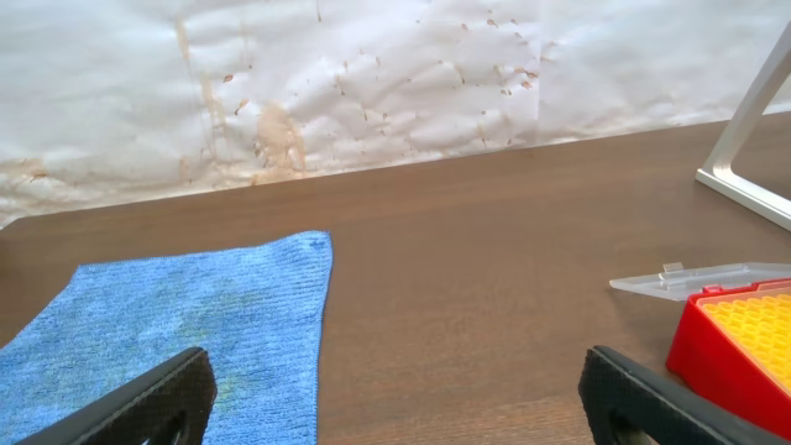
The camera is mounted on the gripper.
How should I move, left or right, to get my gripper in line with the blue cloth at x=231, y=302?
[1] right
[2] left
[2]
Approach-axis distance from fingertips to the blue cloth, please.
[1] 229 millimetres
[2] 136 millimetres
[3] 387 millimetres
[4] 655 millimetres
[1]
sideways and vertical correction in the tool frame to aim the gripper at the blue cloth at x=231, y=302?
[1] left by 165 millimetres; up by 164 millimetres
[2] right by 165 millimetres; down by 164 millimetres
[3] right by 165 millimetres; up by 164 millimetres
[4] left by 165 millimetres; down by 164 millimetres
[4]
